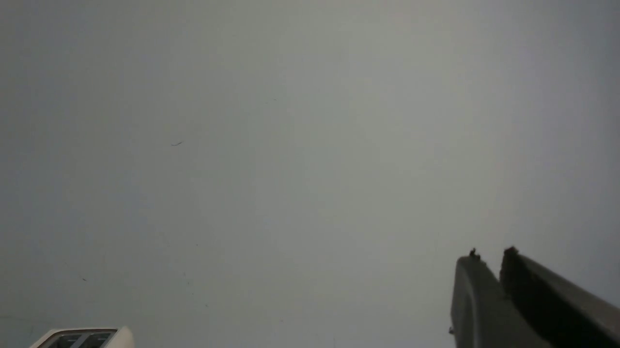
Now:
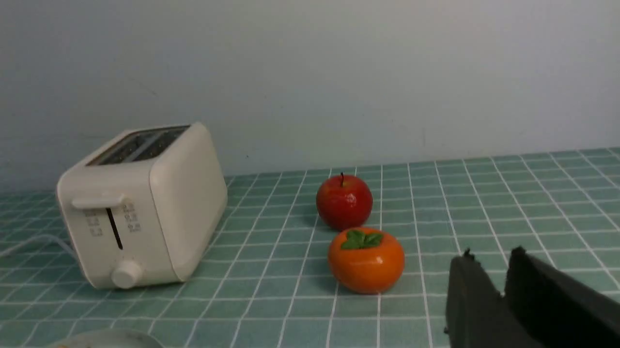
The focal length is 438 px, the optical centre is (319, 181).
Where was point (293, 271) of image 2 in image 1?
out of view
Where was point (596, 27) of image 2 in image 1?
hidden
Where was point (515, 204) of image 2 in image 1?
out of view
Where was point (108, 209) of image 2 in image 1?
out of view
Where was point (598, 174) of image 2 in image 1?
out of view
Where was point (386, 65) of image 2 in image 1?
[310, 286]
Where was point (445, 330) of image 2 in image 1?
on the gripper
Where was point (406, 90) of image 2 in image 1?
[326, 309]
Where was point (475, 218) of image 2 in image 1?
out of view
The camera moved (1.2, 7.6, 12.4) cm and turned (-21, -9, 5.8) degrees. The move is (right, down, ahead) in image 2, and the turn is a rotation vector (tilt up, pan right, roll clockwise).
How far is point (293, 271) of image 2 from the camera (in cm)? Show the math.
Same point in image 1: out of view, so can't triangulate
Depth ≈ 54.6 cm
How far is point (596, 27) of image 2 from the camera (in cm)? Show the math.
Same point in image 1: hidden, so can't triangulate
Depth ≈ 67.9 cm
